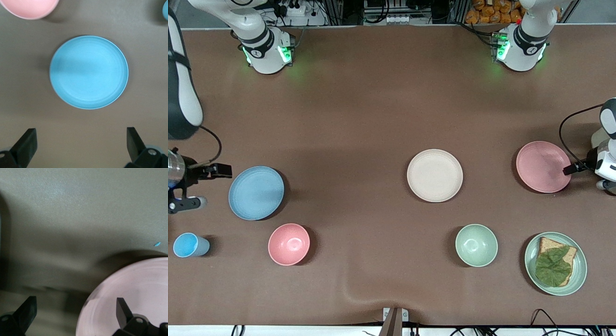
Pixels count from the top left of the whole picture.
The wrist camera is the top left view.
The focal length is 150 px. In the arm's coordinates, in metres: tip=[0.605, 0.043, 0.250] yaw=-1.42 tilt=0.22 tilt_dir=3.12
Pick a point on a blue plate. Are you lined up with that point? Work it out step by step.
Blue plate: at (88, 72)
Going straight down, the gripper lands at: (90, 64)
Offset right in the image ~ -0.005 m
Offset up in the image ~ -0.021 m
Image right, in the arm's axes = (cos(yaw), sin(yaw)) = (cos(-1.42), sin(-1.42)) = (0.150, -0.989)
Image up, in the arm's axes = (-sin(yaw), cos(yaw)) = (0.989, 0.150)
Move = offset right * image right + offset up * image up = -0.005 * (0.150, -0.989) + (-0.021) * (0.989, 0.150) = (-0.022, 0.002) m
Goal = tip + move = (0.605, 0.043) + (-0.022, 0.002) = (0.583, 0.045) m
Distance to move = sqrt((-0.022)**2 + 0.002**2) = 0.022 m
Lined up (within 0.02 m)? 0.022 >= 0.02, so no
